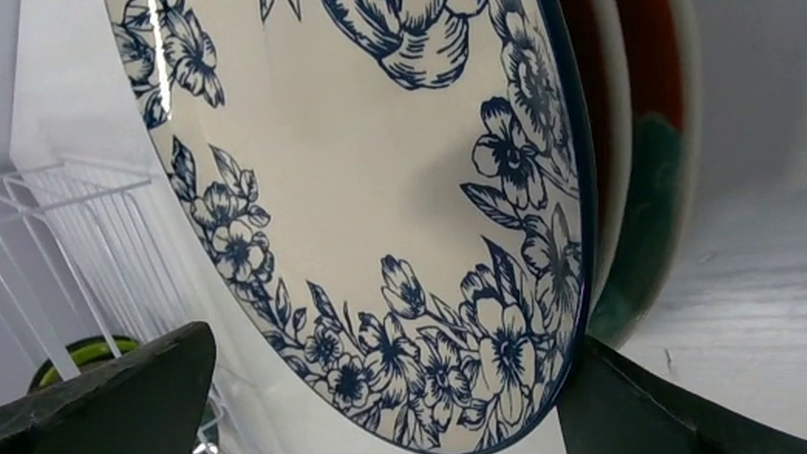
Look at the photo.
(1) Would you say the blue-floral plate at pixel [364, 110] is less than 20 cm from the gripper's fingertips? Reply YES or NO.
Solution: YES
